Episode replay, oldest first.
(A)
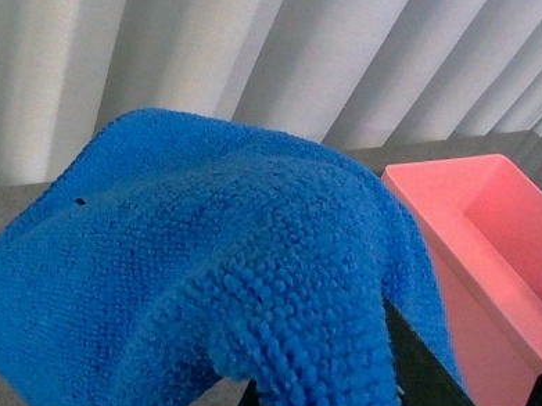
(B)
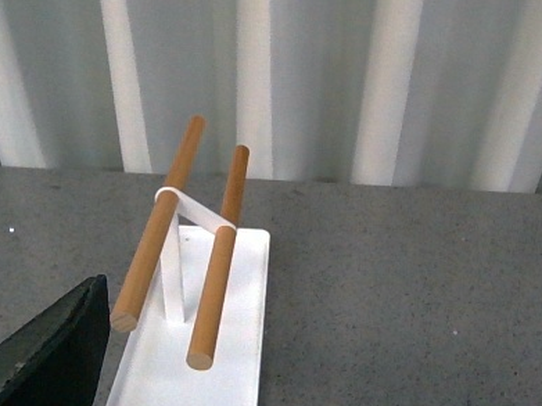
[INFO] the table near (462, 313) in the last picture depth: 50.3 cm
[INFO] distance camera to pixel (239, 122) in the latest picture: 66.5 cm
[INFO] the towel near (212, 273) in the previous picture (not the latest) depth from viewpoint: 7.5 cm
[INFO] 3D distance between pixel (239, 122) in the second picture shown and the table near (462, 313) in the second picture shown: 33.2 cm
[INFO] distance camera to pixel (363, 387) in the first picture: 6.5 cm
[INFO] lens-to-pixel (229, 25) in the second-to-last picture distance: 50.5 cm
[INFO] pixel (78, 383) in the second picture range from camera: 8.8 cm
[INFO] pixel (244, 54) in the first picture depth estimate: 54.2 cm
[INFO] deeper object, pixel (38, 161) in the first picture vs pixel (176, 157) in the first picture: pixel (38, 161) in the first picture
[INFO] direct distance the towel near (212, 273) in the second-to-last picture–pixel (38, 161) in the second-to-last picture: 50.3 cm
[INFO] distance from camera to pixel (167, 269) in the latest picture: 43.9 cm
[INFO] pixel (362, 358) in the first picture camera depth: 6.7 cm
